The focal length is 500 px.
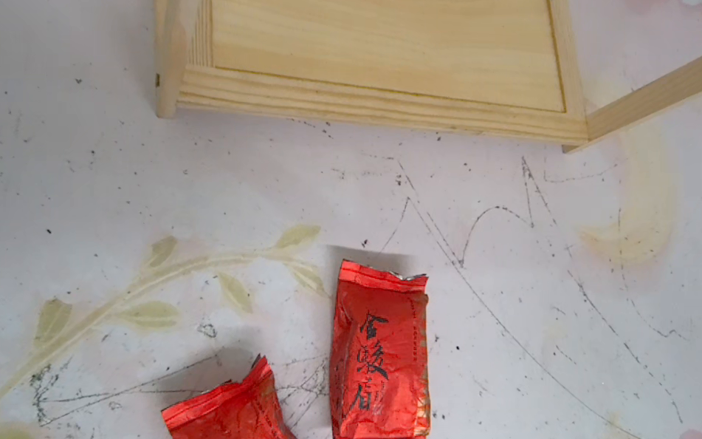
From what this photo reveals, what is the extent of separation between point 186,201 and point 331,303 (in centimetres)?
9.6

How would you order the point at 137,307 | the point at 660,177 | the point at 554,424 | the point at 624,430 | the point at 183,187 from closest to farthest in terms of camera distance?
1. the point at 137,307
2. the point at 183,187
3. the point at 554,424
4. the point at 624,430
5. the point at 660,177

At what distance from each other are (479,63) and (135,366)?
10.89 inches

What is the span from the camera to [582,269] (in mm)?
377

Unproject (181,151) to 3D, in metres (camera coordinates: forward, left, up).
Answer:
(0.270, 0.092, 0.034)

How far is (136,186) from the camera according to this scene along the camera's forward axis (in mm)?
256

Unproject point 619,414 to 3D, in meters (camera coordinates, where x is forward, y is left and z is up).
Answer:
(0.362, -0.198, -0.135)

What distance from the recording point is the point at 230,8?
0.907 feet

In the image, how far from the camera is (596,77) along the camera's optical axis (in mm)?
432

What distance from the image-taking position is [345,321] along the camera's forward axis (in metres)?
0.277

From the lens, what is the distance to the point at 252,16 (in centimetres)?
28.1

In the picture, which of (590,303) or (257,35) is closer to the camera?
(257,35)

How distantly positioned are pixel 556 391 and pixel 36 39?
0.370 metres

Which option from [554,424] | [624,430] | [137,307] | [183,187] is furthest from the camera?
[624,430]

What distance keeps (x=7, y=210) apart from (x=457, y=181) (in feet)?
0.855

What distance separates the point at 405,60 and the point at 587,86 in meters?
0.194

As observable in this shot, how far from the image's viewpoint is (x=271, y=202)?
28.5 centimetres

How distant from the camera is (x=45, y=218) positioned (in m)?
0.235

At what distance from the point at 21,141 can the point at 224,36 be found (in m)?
0.111

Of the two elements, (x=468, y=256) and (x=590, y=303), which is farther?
(x=590, y=303)

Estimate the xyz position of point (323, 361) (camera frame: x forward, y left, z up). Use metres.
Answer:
(0.278, 0.016, -0.076)

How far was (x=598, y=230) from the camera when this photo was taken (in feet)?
1.293
